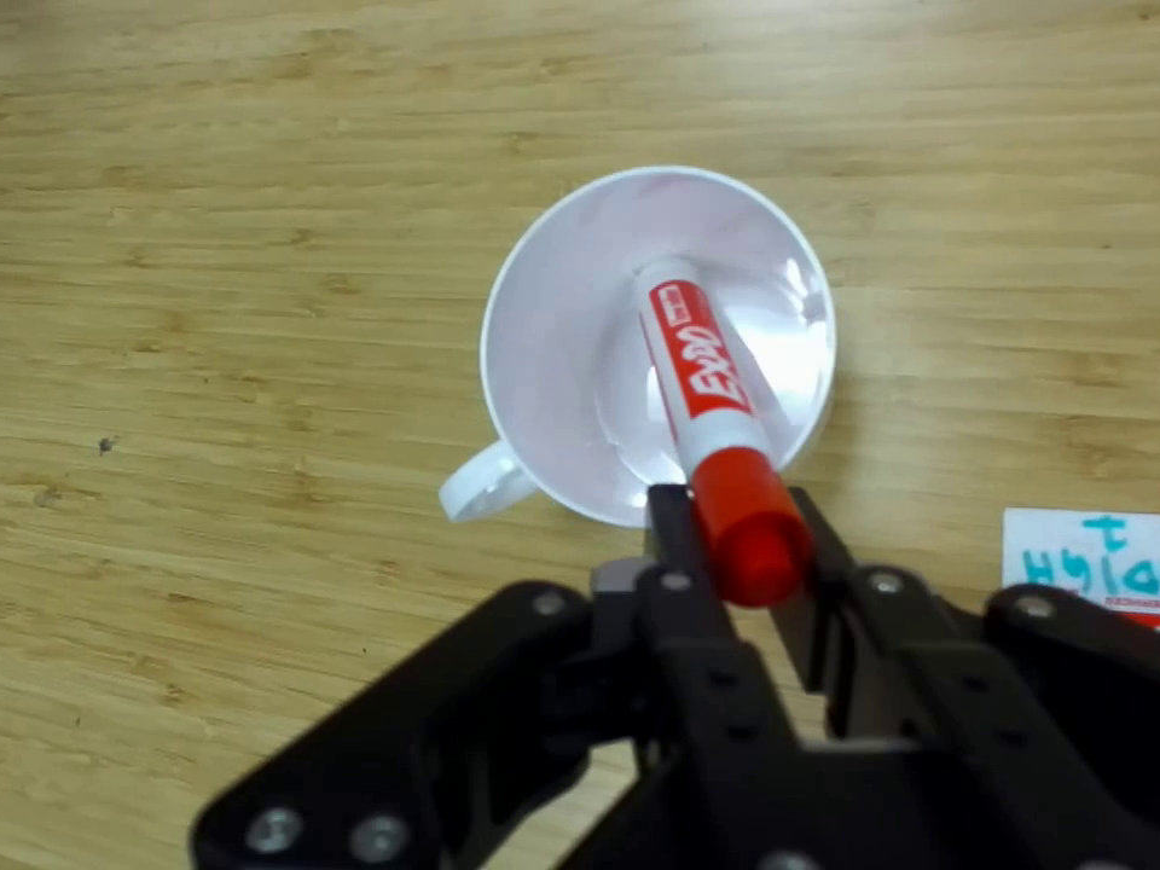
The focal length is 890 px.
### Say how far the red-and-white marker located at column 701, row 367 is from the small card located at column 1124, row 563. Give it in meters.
0.128

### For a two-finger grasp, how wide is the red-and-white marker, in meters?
0.017

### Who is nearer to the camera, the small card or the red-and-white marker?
red-and-white marker

